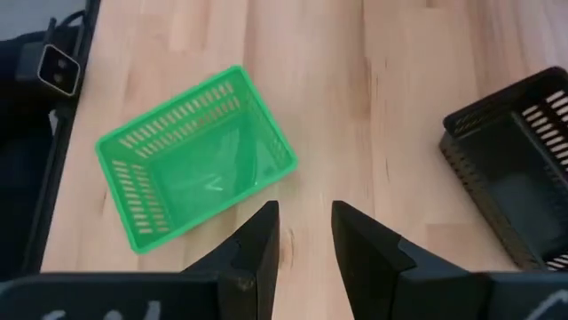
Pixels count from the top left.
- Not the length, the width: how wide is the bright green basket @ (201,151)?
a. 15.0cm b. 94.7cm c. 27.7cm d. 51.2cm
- a.
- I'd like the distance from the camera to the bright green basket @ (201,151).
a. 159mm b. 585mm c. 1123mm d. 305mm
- d.
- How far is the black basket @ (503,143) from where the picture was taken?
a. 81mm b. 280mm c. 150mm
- b.
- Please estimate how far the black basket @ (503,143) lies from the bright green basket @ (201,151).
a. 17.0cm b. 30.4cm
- b.
